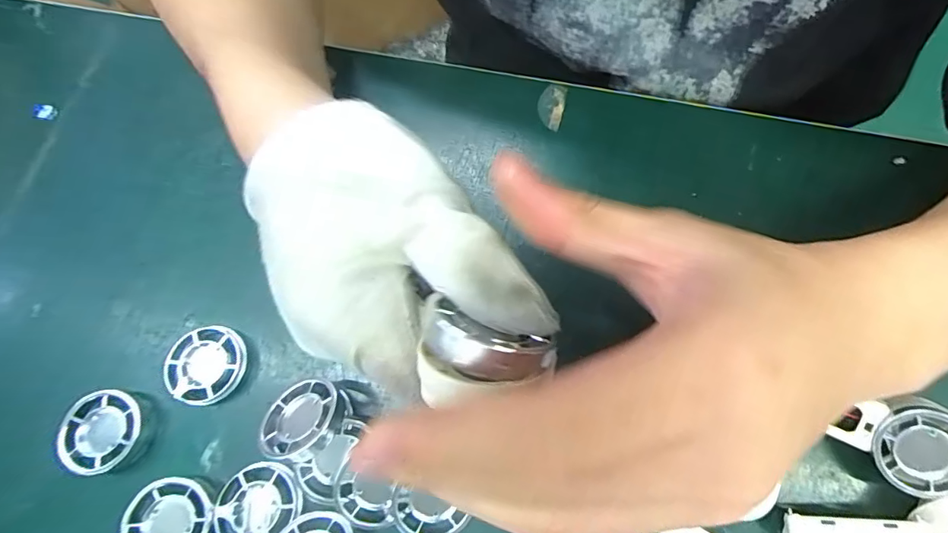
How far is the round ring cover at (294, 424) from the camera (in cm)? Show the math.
Edge pixels: (333, 384), (264, 453)
Real size ≈ 4.5 cm
Apparent size = √((333 - 264)² + (453 - 384)²) = 98 px
Focal length ≈ 500 px
Distance from the camera = focal length · real size / apparent size = 500 · 4.5 / 98 = 23.0 cm
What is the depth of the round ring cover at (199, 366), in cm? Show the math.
Edge pixels: (162, 366), (246, 366)
Real size ≈ 4.4 cm
Apparent size = 246 - 162 = 84 px
Distance from the camera = focal length · real size / apparent size = 500 · 4.4 / 84 = 26.2 cm
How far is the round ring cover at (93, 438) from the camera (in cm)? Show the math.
Edge pixels: (57, 433), (141, 433)
Real size ≈ 4.2 cm
Apparent size = 141 - 57 = 84 px
Distance from the camera = focal length · real size / apparent size = 500 · 4.2 / 84 = 25.0 cm
